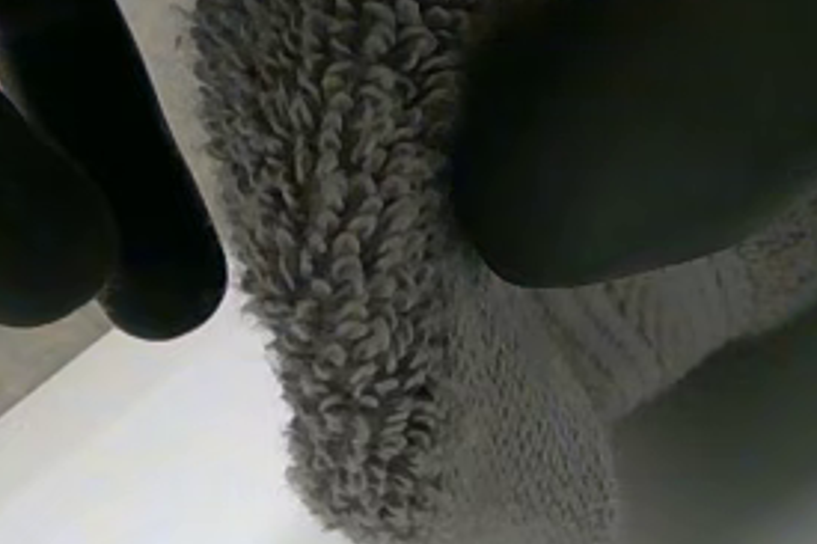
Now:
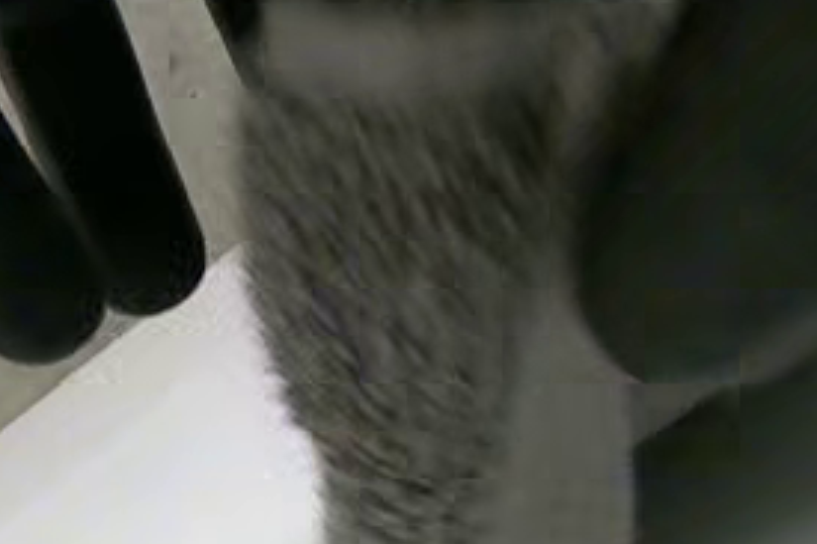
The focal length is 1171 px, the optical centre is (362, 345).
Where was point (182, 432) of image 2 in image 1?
[188, 410]
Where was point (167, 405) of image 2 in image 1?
[173, 384]
